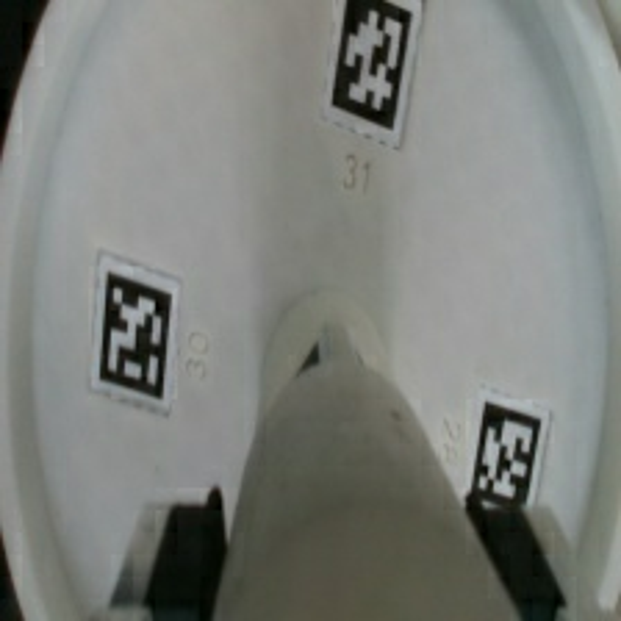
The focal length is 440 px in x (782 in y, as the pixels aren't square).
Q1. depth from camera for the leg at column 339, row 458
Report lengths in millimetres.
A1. 69 millimetres or so.

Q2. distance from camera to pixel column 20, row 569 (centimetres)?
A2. Roughly 13.6 centimetres.

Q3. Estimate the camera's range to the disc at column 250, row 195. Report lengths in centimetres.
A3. The disc at column 250, row 195 sits about 13.5 centimetres away.

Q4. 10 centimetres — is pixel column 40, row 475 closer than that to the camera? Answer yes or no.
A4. No.

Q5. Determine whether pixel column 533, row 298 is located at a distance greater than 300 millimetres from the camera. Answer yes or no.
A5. No.

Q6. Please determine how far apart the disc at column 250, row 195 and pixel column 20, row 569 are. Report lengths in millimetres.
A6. About 97 millimetres, straight-line.

